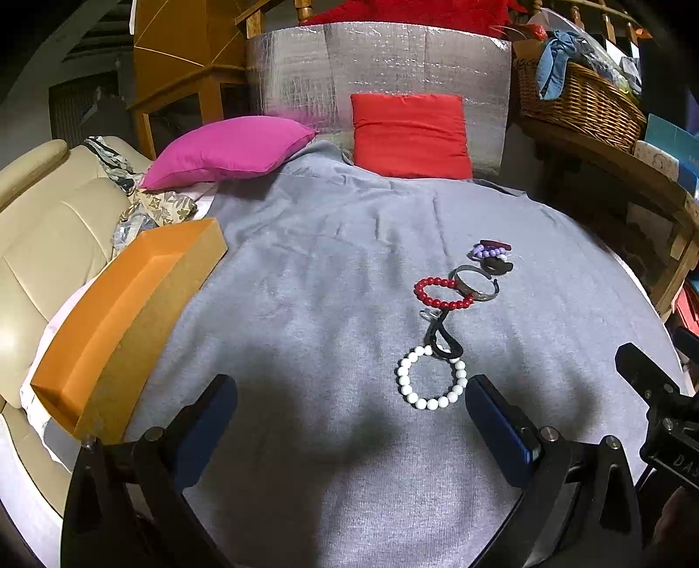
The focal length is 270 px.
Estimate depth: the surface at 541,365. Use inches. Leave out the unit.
8.6
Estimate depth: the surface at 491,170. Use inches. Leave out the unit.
35.0
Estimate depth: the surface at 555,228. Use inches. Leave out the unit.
17.7
